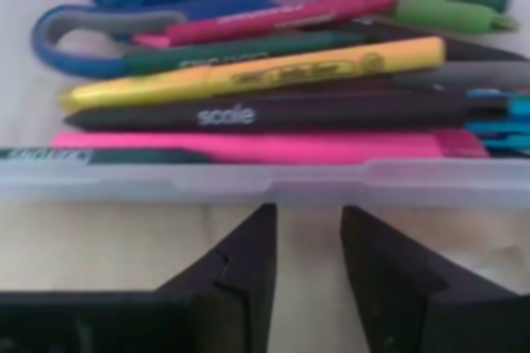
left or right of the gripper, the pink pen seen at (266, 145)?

Left, no doubt.

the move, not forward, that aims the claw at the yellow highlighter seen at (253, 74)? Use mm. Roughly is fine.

Correction is 18 millimetres left and 41 millimetres up.

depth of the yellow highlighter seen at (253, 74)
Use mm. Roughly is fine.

The depth is 109 millimetres.

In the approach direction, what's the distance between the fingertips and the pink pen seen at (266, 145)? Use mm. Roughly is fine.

Close to 7 millimetres.

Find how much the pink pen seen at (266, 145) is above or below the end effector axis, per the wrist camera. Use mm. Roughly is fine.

Around 21 millimetres up, I think.

